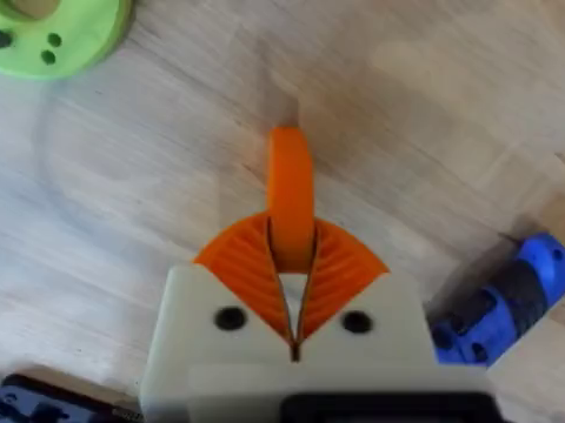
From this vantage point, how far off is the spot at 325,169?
26.1 cm.
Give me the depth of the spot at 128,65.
22.1 cm.
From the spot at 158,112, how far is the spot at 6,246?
12.8 cm.
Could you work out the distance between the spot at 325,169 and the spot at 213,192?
6.9 cm.
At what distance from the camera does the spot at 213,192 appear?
26.0 cm.
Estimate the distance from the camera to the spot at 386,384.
10.4 cm.
